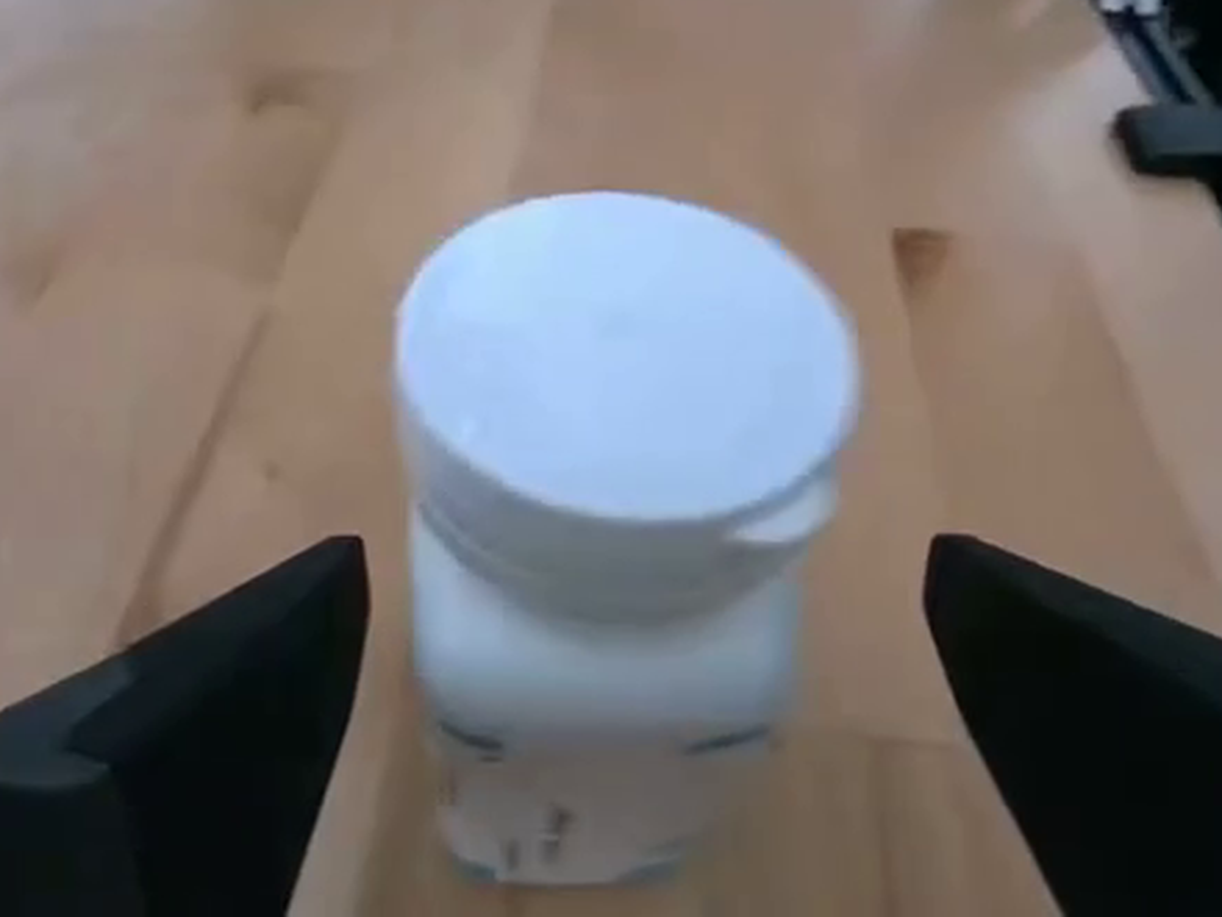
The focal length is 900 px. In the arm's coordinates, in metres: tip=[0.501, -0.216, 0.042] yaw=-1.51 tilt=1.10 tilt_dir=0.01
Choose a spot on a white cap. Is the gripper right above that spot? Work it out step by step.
White cap: at (631, 376)
Spot straight below the gripper: (637, 582)
Gap right in the image ≈ -0.009 m
Gap up in the image ≈ -0.012 m, ignoring height (the point only appears above the landing spot because of the viewpoint)
Image right, in the arm's axes = (cos(yaw), sin(yaw)) = (cos(-1.51), sin(-1.51)) = (0.061, -0.998)
Image up, in the arm's axes = (-sin(yaw), cos(yaw)) = (0.998, 0.061)
Move = gap right × image right + gap up × image up = -0.009 × (0.061, -0.998) + (-0.012) × (0.998, 0.061) = (-0.013, 0.008) m
New position = tip + move = (0.501, -0.216) + (-0.013, 0.008) = (0.488, -0.208) m
Distance to move = √((-0.013)² + 0.008²) = 0.015 m
Lined up (within 0.02 m)? 0.015 < 0.02, so yes
